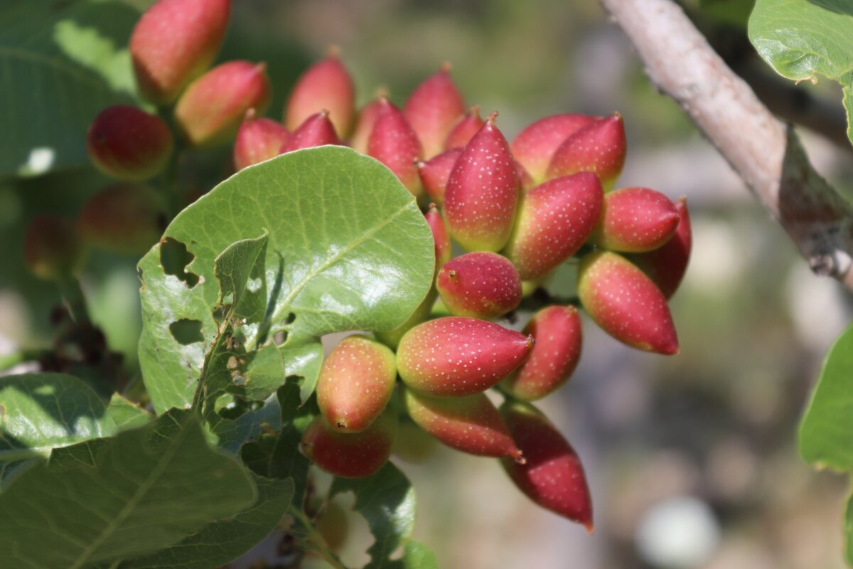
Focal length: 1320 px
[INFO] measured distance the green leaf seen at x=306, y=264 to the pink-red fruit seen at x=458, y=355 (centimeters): 2.9
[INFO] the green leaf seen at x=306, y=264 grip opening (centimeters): 4.8
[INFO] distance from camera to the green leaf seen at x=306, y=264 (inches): 8.2
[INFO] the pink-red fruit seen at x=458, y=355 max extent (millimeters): 21
